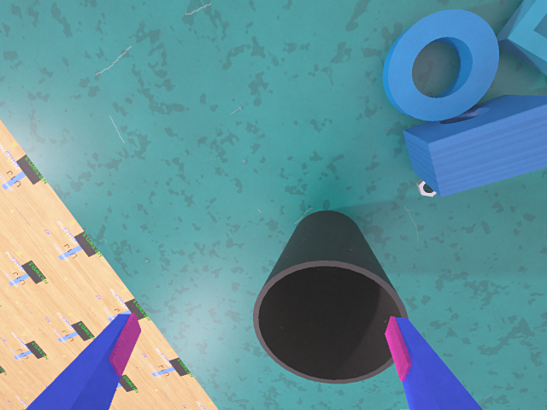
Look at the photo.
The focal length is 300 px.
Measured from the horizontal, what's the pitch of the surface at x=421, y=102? 0 deg
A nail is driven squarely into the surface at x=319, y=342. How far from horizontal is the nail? 7 deg
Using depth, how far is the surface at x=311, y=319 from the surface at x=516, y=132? 15.6 centimetres
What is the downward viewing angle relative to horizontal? 67 deg
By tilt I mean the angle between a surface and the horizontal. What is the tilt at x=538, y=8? 0 deg
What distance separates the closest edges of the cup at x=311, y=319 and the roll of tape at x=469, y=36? 7.9 centimetres
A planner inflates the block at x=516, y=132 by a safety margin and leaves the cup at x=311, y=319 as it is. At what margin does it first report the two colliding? 4.8 centimetres
